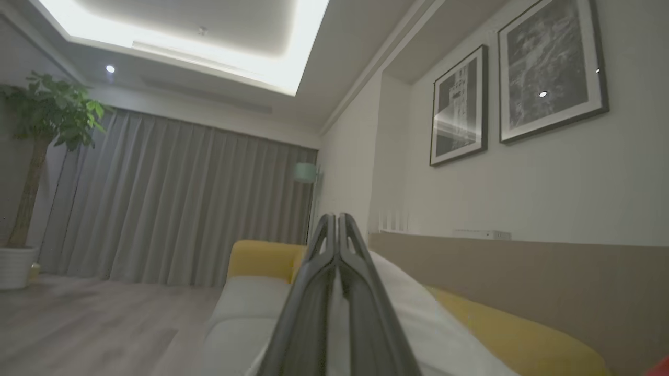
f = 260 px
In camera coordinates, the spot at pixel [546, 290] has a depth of 2.3 ft.
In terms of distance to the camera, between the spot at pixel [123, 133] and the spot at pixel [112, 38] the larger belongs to the spot at pixel [123, 133].
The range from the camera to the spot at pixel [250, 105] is 11.0 ft.
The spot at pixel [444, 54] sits 5.7 ft from the camera.
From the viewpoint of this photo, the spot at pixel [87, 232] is 9.4 ft away.
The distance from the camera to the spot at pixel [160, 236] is 10.2 ft.
